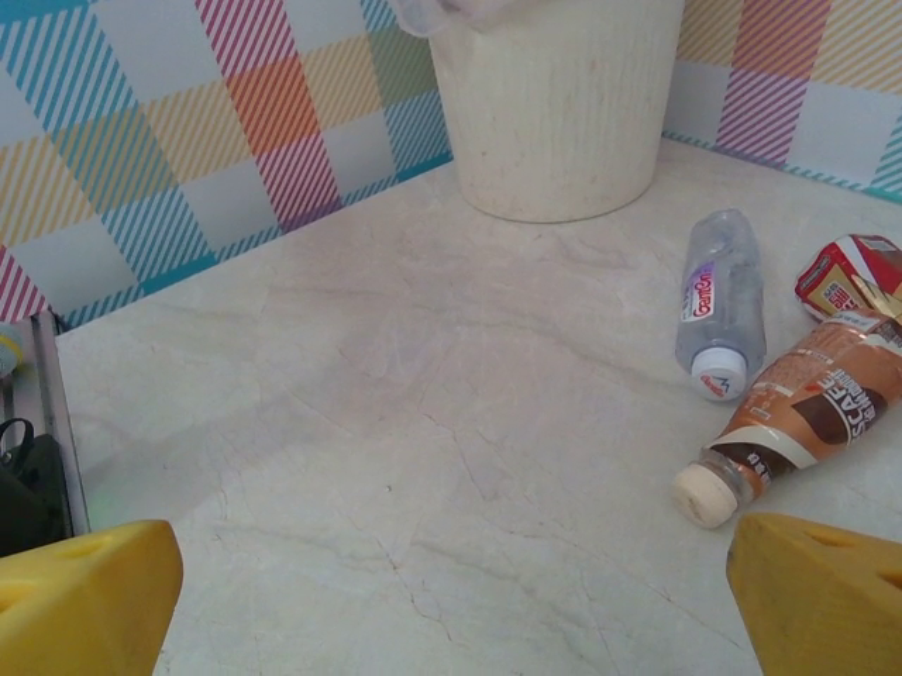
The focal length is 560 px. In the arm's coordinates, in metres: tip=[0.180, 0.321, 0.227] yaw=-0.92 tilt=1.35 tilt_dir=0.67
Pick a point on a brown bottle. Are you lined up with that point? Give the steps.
Brown bottle: pixel (804, 409)
Spot straight below the gripper: below the picture
Error right in the picture ≈ 0.174 m
Error up in the picture ≈ 0.157 m
Picture right, in the arm's axes = (cos(yaw), sin(yaw)) = (cos(-0.92), sin(-0.92)) = (0.606, -0.796)
Picture up, in the arm's axes = (-sin(yaw), cos(yaw)) = (0.796, 0.606)
Move = error right × picture right + error up × picture up = 0.174 × (0.606, -0.796) + 0.157 × (0.796, 0.606) = (0.230, -0.043) m
Target = tip + move = (0.180, 0.321) + (0.230, -0.043) = (0.410, 0.278) m
Distance to move = √(0.230² + (-0.043)²) = 0.234 m
Lined up (within 0.02 m)? 0.234 ≥ 0.02, so no
